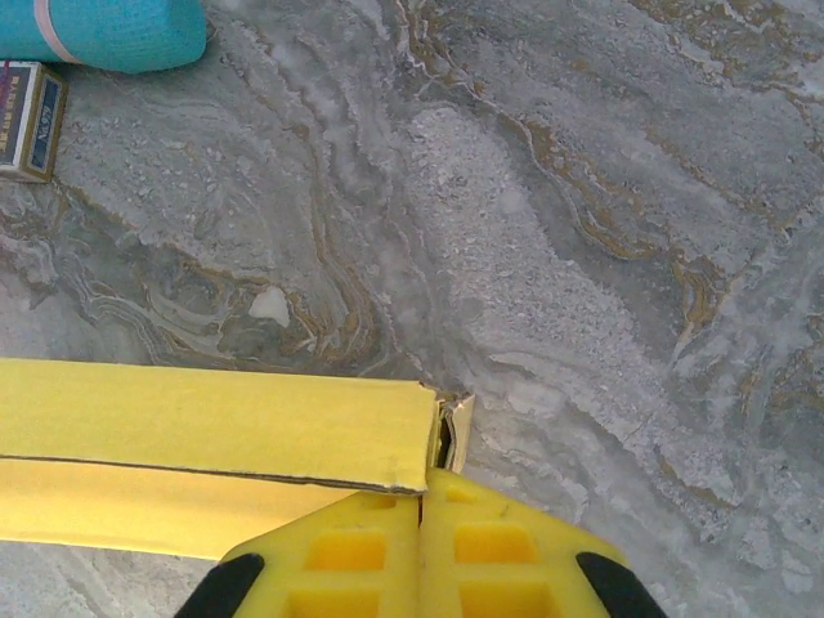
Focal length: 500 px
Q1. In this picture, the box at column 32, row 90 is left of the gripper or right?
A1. Left

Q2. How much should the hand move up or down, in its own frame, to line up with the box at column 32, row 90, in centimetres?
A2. 6.4 cm up

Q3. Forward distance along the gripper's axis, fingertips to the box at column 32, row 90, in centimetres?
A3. Approximately 21.6 cm

